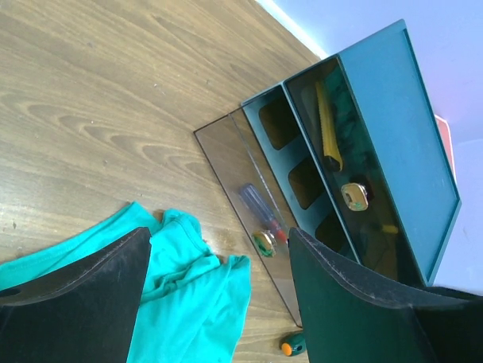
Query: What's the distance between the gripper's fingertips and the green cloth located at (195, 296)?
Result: The green cloth located at (195, 296) is 7.0 in away.
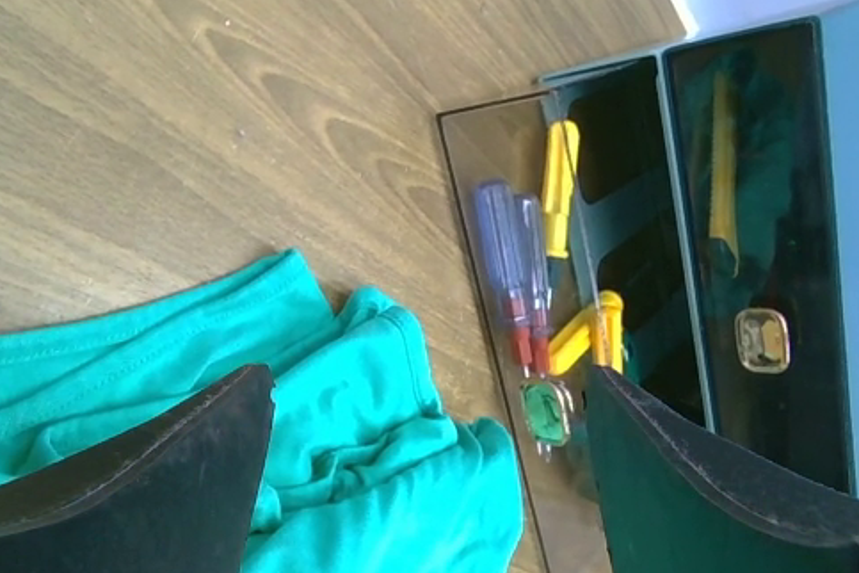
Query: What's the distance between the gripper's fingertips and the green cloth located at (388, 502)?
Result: The green cloth located at (388, 502) is 5.2 in away.
